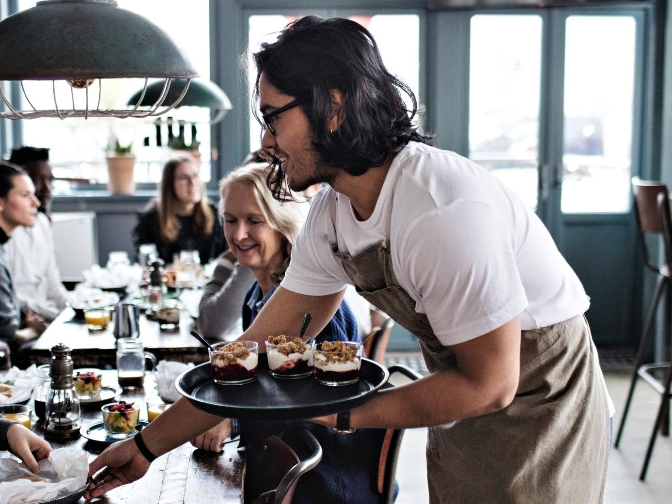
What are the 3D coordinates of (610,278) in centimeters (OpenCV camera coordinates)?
(183, 18, 598)

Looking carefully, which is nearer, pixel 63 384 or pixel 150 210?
pixel 63 384

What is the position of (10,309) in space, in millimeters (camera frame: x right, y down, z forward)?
(-1367, 243, 3651)

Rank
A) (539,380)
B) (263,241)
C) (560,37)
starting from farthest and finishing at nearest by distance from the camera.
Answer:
(560,37)
(263,241)
(539,380)

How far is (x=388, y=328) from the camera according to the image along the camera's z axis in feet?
9.22

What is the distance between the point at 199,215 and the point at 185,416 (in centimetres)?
338

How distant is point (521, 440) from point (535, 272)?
12.8 inches

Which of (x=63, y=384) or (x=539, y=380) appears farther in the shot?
(x=63, y=384)

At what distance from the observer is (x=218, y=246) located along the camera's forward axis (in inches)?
195

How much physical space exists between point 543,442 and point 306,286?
0.52 metres

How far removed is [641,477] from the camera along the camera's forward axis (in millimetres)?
3788

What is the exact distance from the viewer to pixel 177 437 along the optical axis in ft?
5.47

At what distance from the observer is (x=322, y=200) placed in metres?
1.68

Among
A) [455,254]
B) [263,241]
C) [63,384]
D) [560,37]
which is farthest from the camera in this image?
[560,37]

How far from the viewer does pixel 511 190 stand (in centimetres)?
148

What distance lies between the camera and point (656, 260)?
5.37 m

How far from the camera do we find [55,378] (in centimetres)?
201

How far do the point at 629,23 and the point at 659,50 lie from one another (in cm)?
61

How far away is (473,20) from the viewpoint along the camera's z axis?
5.73 m

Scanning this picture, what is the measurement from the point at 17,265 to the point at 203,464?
9.03 ft

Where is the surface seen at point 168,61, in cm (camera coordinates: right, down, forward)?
(-32, -37, 169)

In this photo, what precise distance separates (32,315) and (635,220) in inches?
142

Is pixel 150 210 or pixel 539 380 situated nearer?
pixel 539 380
